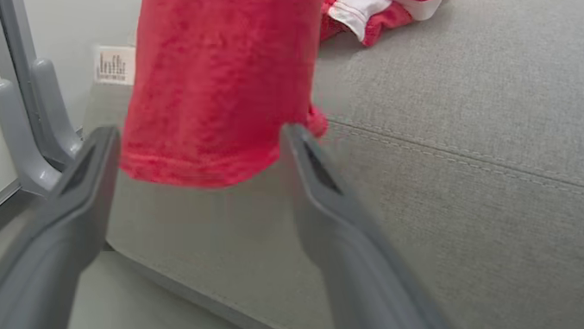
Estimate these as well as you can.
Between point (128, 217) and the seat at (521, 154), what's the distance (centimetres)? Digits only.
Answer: 34.7
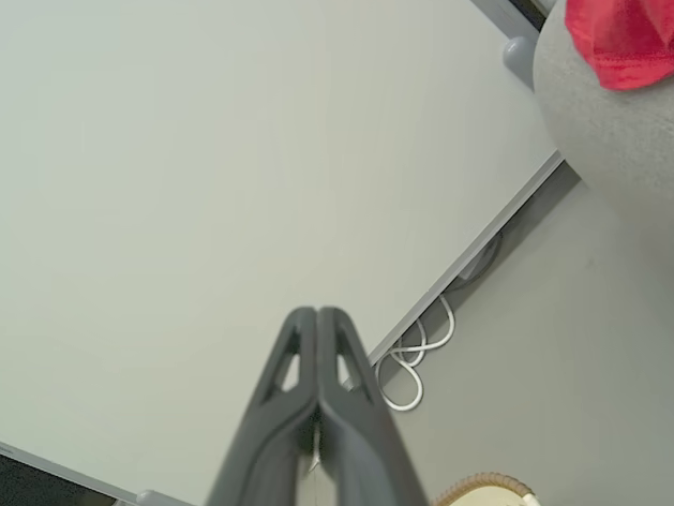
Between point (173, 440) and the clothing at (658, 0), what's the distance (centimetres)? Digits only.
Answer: 89.9
